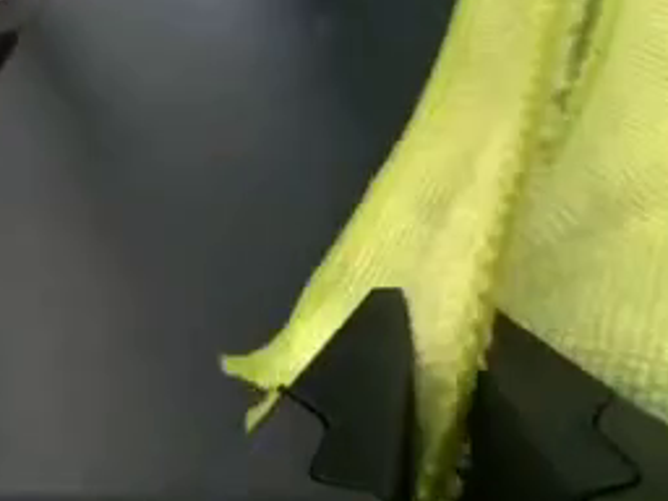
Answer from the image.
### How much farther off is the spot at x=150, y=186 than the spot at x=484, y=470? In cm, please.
15.1 cm

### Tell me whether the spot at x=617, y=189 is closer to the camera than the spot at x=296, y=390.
Nope

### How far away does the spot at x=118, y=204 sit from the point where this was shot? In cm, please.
23.6 cm

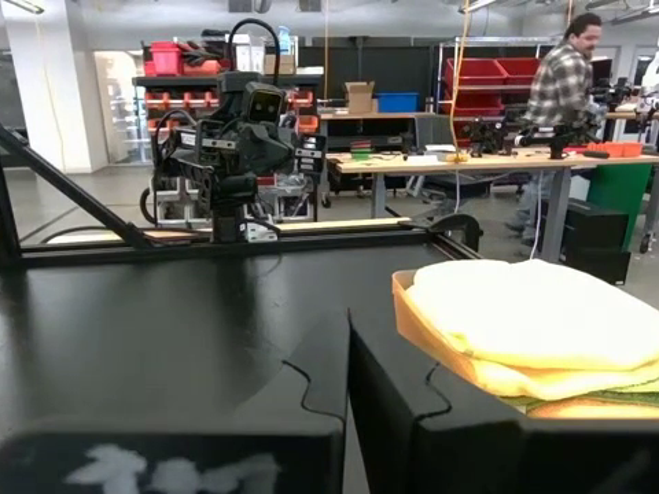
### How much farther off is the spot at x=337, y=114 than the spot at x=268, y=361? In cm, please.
394.3 cm

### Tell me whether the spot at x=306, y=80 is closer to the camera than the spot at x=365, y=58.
Yep

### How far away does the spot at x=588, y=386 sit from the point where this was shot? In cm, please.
28.8 cm

